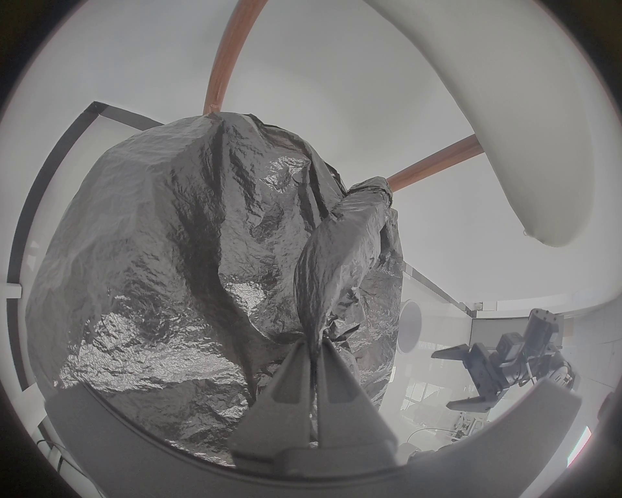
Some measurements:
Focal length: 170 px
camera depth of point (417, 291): 1.06 m
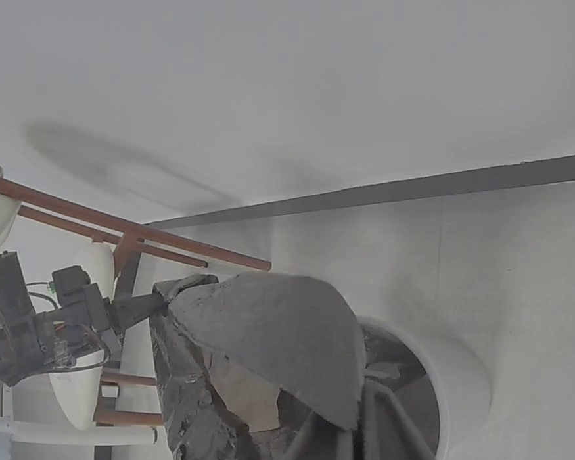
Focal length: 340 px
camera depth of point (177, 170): 0.76 m
